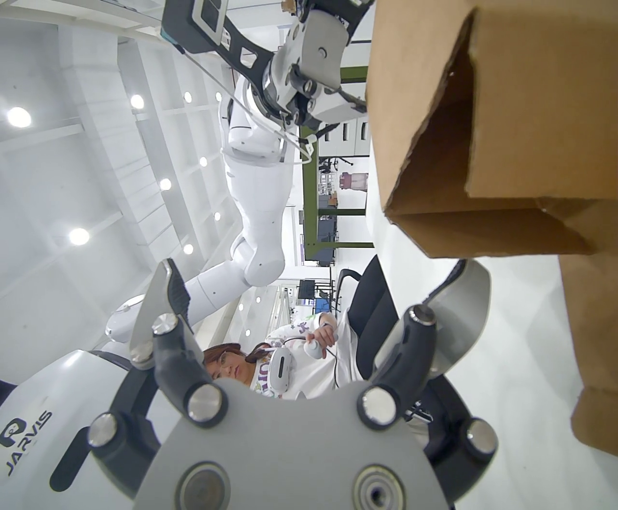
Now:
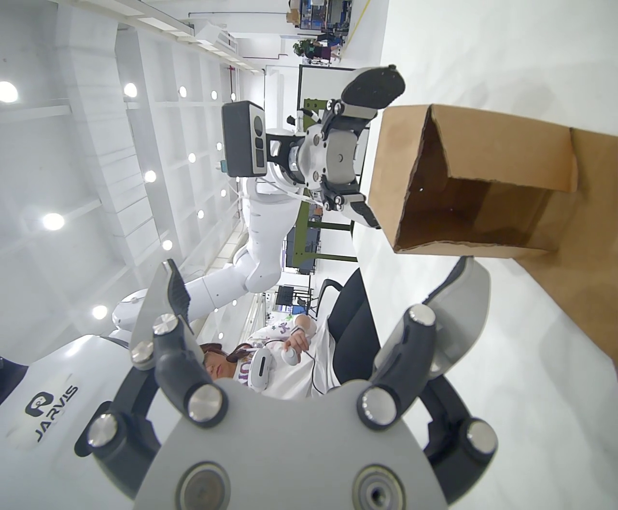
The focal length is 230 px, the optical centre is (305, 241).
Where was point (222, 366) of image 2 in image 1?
[240, 367]
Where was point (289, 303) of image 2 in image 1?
[312, 296]
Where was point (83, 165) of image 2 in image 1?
[101, 180]
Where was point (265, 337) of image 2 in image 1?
[283, 336]
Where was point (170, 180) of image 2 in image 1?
[184, 186]
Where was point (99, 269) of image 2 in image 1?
[127, 278]
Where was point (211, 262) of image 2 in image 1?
hidden
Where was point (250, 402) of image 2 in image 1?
on the gripper
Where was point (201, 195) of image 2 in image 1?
[216, 198]
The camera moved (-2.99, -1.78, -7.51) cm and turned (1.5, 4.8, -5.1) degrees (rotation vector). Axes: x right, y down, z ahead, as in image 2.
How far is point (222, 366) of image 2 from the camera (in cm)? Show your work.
In image 1: (240, 367)
Lens distortion: small
With the camera's turn undone = (240, 367) rotated by (-1.5, -4.8, 5.1) degrees = (206, 371)
Shift in x = 206 - 222 = -16 px
Pixels from centre = 206 - 305 = -99 px
Depth = (focal length × move right - pixels from centre × move ahead) / shift = (230 × (-2.99) - (-99) × (-7.51)) / (-16) = (-687.7 - 743.49) / (-16) = -1431.19 / (-16) = 89.4 cm
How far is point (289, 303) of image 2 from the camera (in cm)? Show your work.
In image 1: (312, 296)
Lens distortion: small
With the camera's turn undone = (312, 296) rotated by (-1.5, -4.8, 5.1) degrees = (287, 302)
Shift in x = 287 - 289 = -2 px, too small to triangulate
Depth by eye ≈ 548.1 cm
